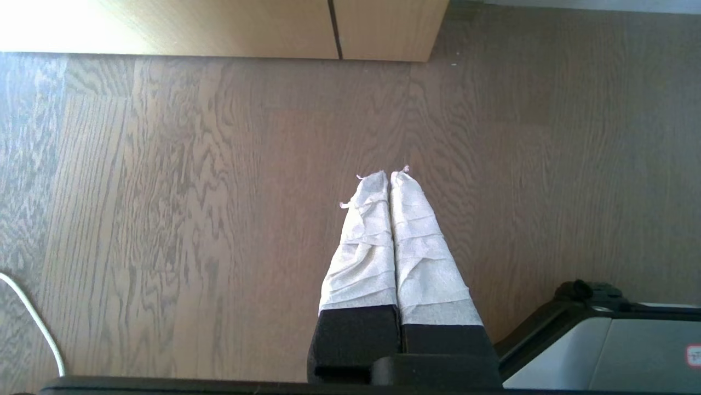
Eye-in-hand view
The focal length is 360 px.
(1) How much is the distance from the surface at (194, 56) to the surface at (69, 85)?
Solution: approximately 24.3 cm
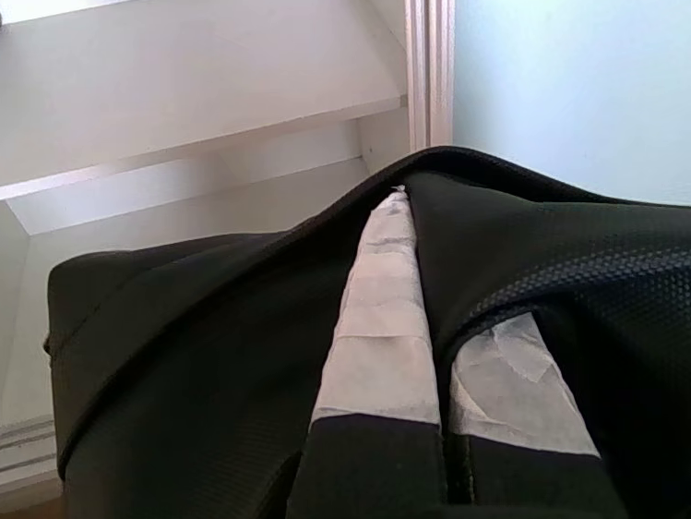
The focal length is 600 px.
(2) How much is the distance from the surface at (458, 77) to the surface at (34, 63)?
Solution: approximately 67.2 cm
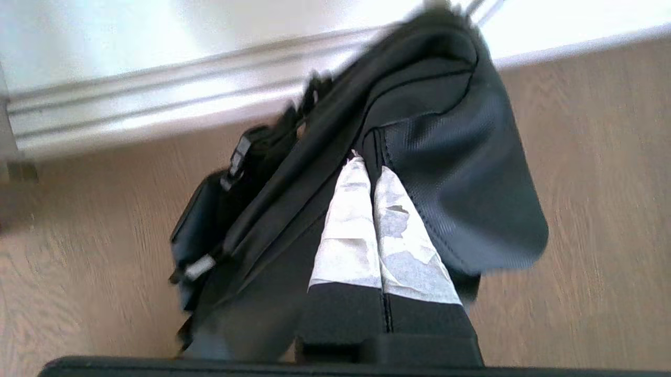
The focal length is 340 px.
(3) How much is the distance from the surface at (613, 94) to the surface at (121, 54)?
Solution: approximately 103.3 cm
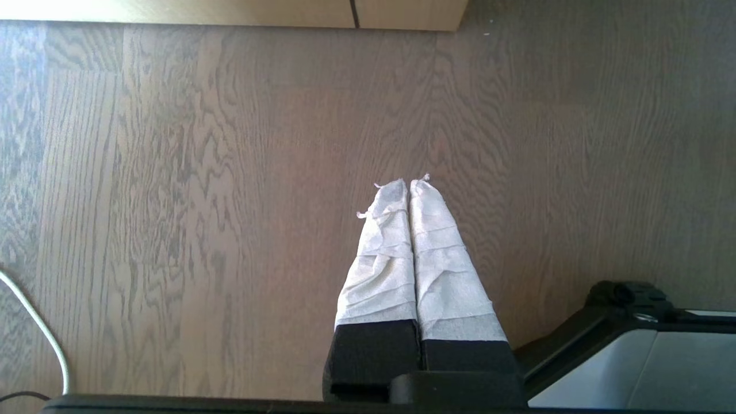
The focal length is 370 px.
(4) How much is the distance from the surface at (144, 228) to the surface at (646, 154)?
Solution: approximately 81.5 cm
